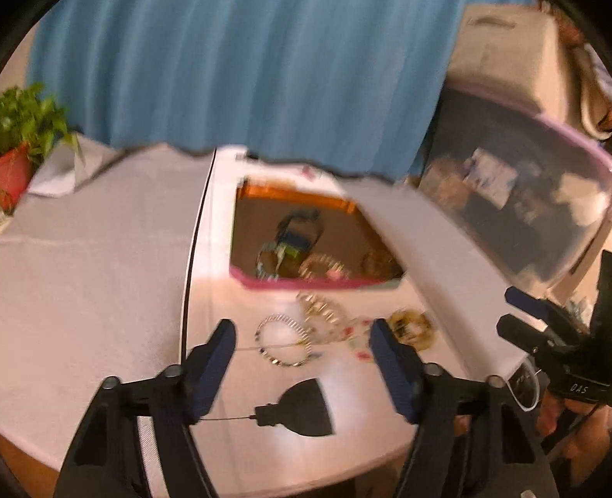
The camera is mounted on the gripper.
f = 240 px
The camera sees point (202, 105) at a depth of 456 millimetres.
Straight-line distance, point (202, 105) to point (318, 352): 568 millimetres.
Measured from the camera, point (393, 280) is 320 millimetres away.
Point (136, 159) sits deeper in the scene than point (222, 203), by 84 millimetres.
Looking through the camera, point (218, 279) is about 263 millimetres away.
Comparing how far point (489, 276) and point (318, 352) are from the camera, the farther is point (489, 276).
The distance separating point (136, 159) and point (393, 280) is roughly 661 millimetres.
